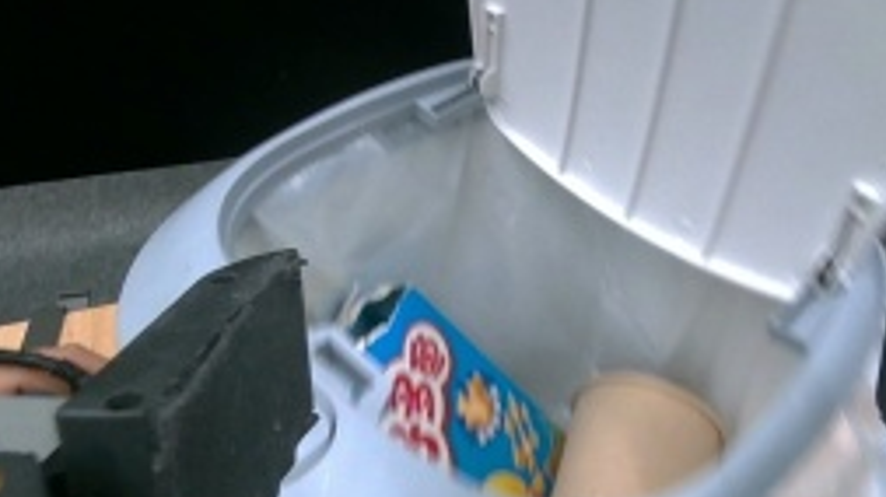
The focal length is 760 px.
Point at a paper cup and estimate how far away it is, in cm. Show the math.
Location: (646, 435)
Endpoints: (565, 441), (723, 441)
Size in the image = 723 − 565 = 158 px
True size ≈ 6.5 cm
Distance = focal length × true size / size in the image = 760 × 6.5 / 158 = 31.3 cm
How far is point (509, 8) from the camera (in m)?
0.29
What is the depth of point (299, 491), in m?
0.16
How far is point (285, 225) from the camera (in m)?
0.26
